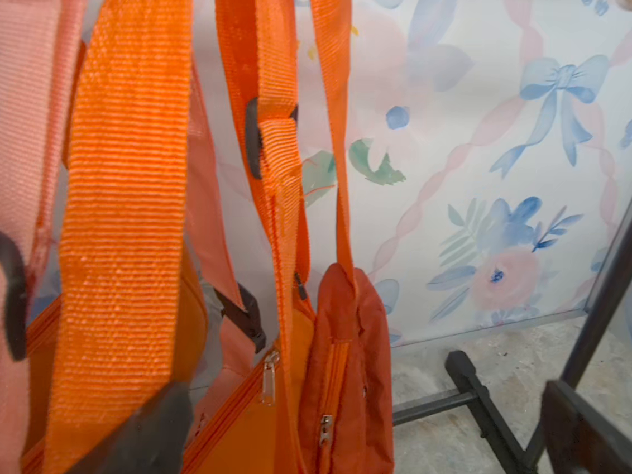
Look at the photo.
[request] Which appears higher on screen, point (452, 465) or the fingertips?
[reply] the fingertips
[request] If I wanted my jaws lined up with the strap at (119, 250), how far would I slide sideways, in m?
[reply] left: 0.056 meters
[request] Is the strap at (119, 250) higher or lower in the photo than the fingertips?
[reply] higher
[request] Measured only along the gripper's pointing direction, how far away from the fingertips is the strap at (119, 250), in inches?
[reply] about 0.3 inches
